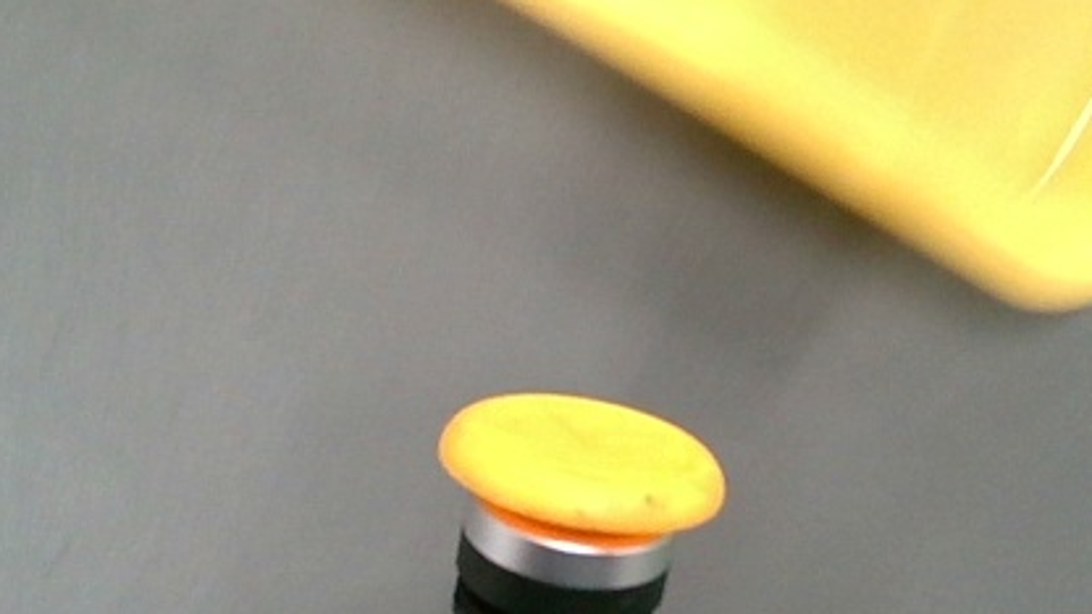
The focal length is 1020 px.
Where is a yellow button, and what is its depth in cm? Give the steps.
Position in the image: (568, 463)
Edge pixels: (444, 465), (717, 465)
Size in pixels = 717 − 444 = 273 px
Actual size ≈ 3.7 cm
Depth = focal length × actual size ÷ size in pixels = 1020 × 3.7 ÷ 273 = 13.8 cm
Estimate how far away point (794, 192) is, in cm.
26.8
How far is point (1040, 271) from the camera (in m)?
0.258
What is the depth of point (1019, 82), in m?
0.267
